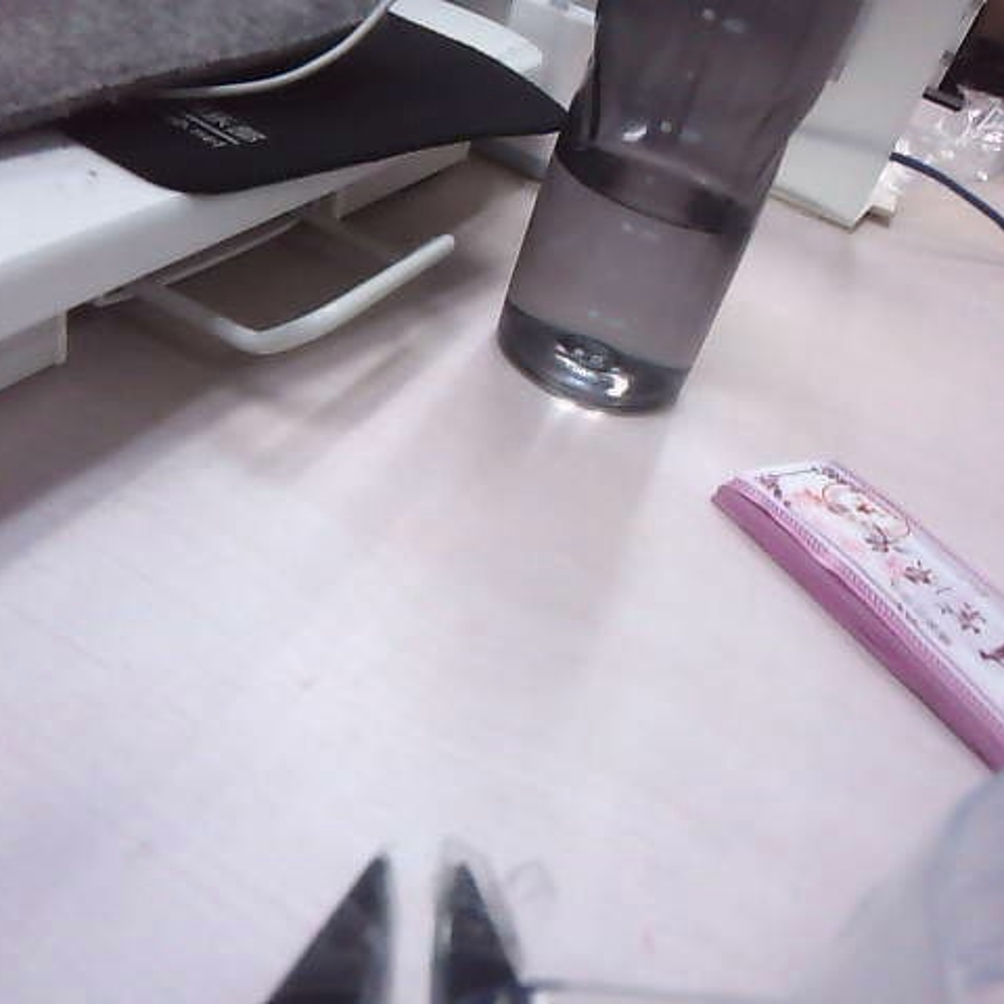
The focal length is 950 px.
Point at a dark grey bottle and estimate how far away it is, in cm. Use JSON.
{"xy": [655, 212], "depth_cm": 28.6}
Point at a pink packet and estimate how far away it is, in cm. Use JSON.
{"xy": [927, 620], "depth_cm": 26.4}
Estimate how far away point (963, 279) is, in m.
0.549
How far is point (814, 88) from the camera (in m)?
0.271
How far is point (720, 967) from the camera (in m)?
0.175
